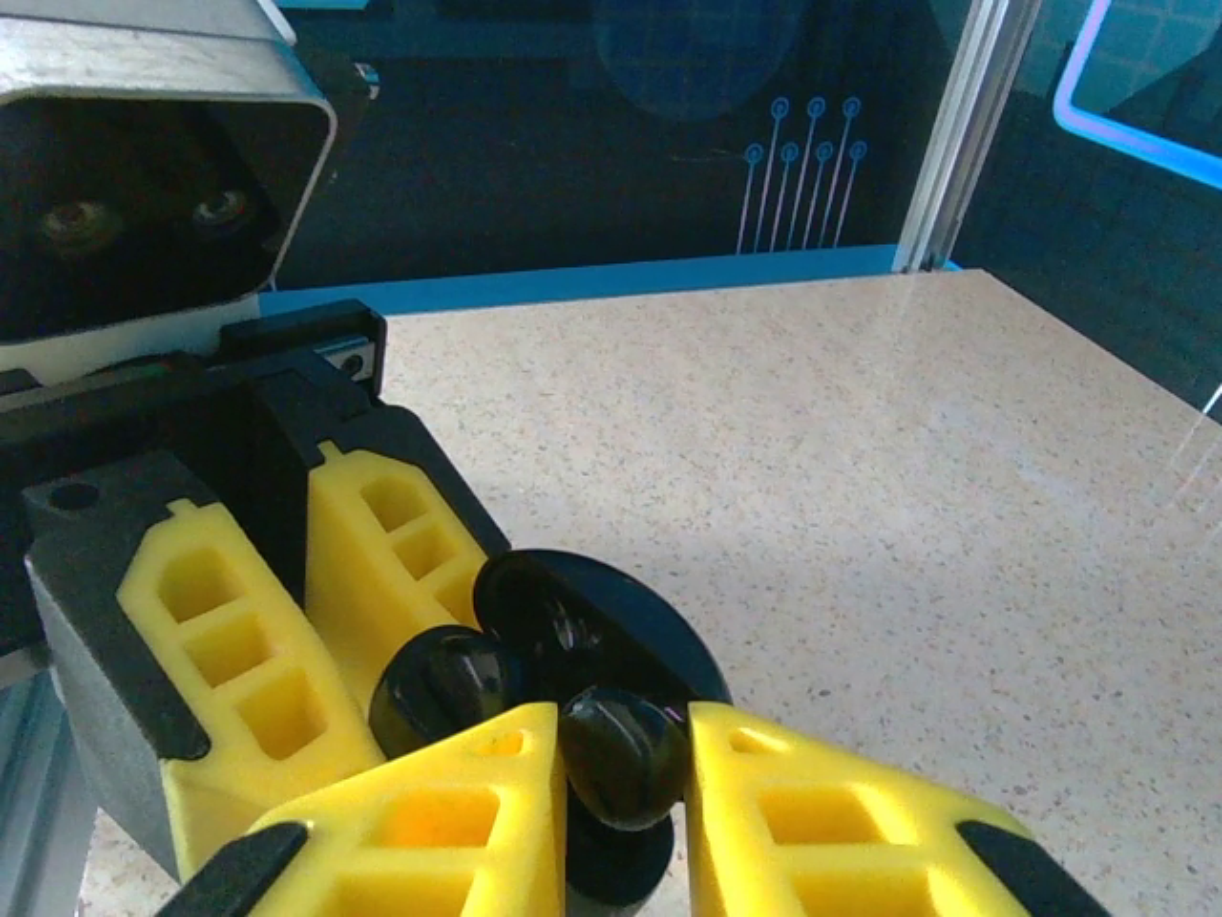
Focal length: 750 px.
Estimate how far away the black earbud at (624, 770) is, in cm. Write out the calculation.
Actual span ~ 1.5 cm
Endpoints: (624, 690), (624, 830)
Span in pixels = 830 - 690 = 140 px
Depth = focal length * actual span / span in pixels = 750 * 1.5 / 140 = 8.0 cm
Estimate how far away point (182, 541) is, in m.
0.11
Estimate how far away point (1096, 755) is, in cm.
32.3
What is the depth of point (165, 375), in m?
0.13
